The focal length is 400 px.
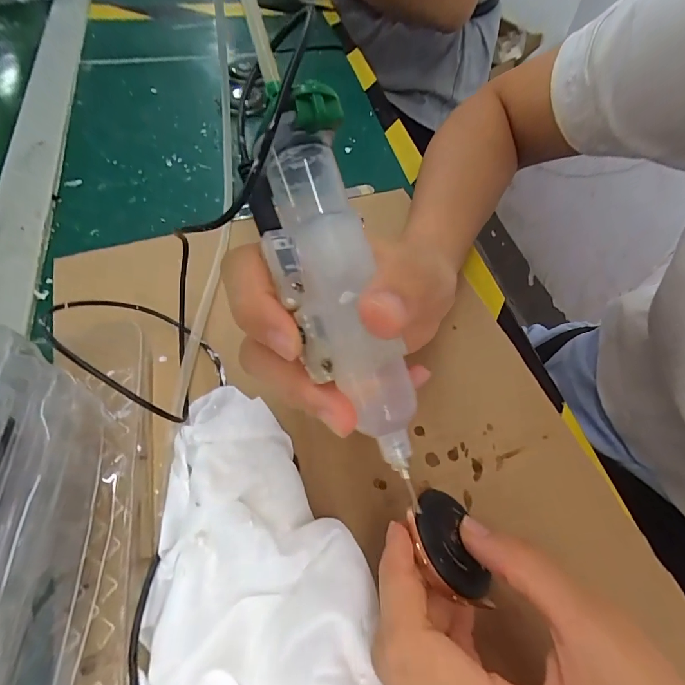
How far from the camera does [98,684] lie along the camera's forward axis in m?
0.156

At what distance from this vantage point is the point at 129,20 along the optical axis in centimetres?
47.5

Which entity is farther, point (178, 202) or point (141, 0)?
point (141, 0)

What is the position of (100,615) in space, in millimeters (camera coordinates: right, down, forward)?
(-101, 113, 166)

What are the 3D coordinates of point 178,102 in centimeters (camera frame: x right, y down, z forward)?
(-15.6, -22.9, 38.2)

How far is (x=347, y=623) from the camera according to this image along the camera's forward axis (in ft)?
0.483

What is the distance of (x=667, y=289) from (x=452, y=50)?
622 millimetres

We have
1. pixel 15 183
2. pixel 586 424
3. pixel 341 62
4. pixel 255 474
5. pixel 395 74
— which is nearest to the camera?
pixel 255 474

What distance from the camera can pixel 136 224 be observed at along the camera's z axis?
29.7 cm

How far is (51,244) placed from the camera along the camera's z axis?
0.926 ft

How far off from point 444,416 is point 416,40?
0.631m

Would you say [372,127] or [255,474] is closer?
[255,474]

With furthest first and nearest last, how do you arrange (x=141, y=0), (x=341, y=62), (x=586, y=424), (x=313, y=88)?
(x=141, y=0) > (x=341, y=62) > (x=586, y=424) > (x=313, y=88)

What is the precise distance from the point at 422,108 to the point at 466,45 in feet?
0.397

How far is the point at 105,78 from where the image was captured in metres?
0.404

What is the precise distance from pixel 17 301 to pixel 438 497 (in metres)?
0.273

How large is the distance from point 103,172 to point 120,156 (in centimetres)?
2.2

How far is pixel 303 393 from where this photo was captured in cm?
13.6

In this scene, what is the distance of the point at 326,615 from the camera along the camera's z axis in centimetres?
14.8

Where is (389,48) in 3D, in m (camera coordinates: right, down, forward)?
(0.073, -0.463, 0.630)

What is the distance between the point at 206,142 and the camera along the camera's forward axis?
1.165 feet

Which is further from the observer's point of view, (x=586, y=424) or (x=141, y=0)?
(x=141, y=0)

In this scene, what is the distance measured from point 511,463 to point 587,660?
10.0 cm
